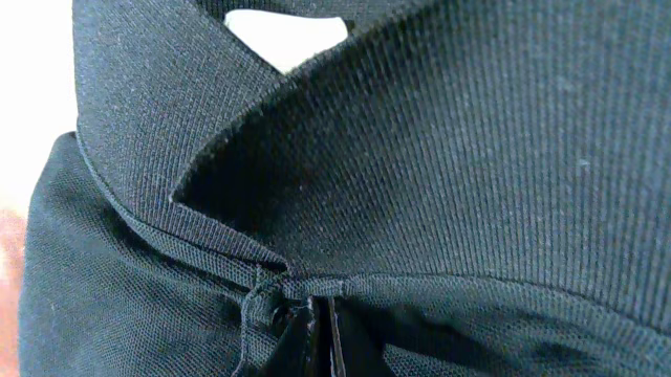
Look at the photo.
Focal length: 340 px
<question>Is pixel x=49, y=104 more than 0.09 meters from where the picture was taken?</question>
<answer>Yes.</answer>
<question>Give an estimate of the distance between pixel x=65, y=20 and pixel x=180, y=66. Round it. Use a full sentence.</question>
<answer>distance from pixel x=65, y=20 to pixel x=180, y=66 is roughly 0.10 meters</answer>
<question>Of pixel x=448, y=215 and pixel x=180, y=66, which is a longer way from the camera? Use a full sentence.</question>
<answer>Comparing pixel x=180, y=66 and pixel x=448, y=215, the more distant object is pixel x=180, y=66.</answer>
<question>Estimate the camera's range to pixel x=65, y=20. Round it. Use a full sentence.</question>
<answer>Pixel x=65, y=20 sits 0.17 meters from the camera.</answer>
<question>Tell me if pixel x=117, y=354 is nearer to the camera than 0.16 meters.</question>
<answer>Yes.</answer>
